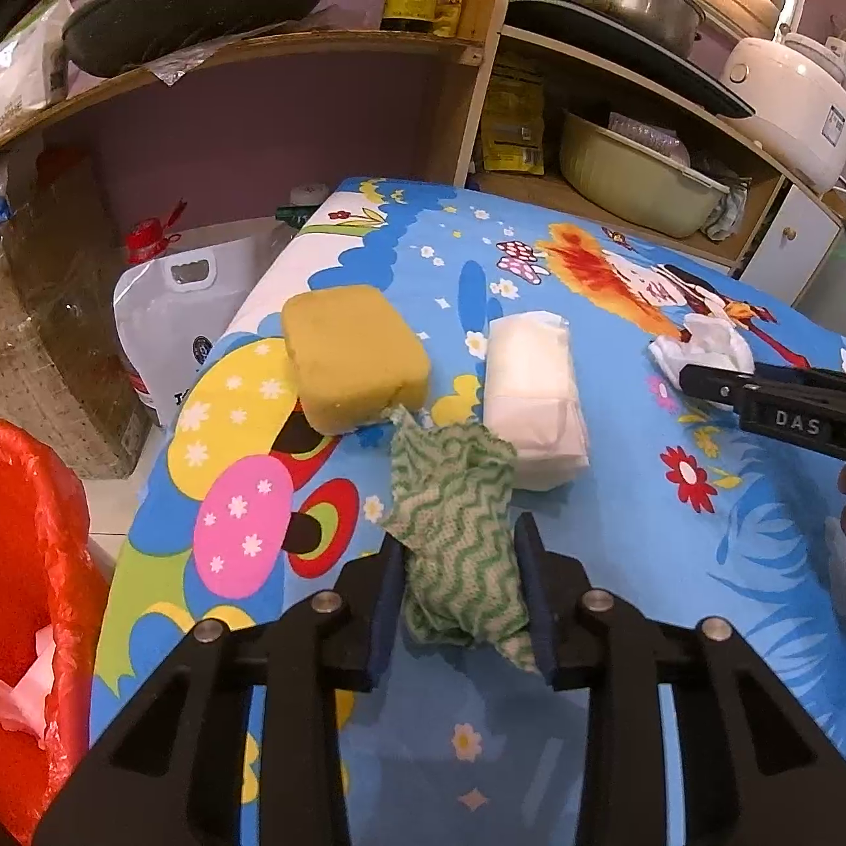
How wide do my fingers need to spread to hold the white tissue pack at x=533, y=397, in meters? 0.040 meters
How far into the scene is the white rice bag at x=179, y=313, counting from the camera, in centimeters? 43.6 centimeters
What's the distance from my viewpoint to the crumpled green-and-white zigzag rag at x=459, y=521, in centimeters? 11.0 centimeters
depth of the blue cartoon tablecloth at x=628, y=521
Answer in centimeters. 16.2 centimeters
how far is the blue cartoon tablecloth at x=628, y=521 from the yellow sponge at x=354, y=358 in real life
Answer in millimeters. 132 millimeters
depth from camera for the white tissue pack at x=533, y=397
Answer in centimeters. 15.6 centimeters
